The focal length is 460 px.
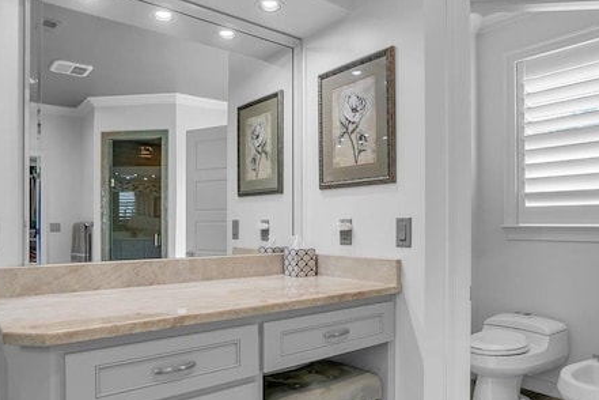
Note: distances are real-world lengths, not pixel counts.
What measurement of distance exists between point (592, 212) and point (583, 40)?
103 cm

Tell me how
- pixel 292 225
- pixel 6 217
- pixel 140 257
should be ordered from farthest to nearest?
1. pixel 292 225
2. pixel 140 257
3. pixel 6 217

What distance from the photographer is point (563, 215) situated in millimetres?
2918

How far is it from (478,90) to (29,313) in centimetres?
316

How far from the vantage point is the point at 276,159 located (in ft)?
7.60

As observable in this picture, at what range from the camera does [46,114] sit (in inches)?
63.8

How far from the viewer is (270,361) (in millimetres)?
1446

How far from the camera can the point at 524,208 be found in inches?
122

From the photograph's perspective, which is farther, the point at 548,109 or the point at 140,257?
the point at 548,109

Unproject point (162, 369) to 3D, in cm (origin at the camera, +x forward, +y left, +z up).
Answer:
(119, 37, -45)

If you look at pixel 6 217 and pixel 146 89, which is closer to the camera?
pixel 6 217

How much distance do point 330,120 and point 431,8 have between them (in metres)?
0.63

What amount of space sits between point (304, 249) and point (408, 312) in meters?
0.58

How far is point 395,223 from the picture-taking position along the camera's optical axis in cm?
187

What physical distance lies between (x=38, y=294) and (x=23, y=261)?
121 millimetres

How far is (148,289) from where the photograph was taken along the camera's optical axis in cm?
172

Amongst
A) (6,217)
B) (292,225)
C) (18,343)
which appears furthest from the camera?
(292,225)

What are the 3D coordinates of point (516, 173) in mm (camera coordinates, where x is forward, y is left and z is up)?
(3159, -1461, 173)

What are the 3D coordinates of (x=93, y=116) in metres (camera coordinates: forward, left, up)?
(1.75, 0.79, 0.32)

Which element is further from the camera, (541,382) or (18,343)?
(541,382)

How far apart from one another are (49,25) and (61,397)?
1.29 m

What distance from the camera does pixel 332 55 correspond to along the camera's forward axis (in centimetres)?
222

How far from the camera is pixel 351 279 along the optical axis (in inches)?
79.4
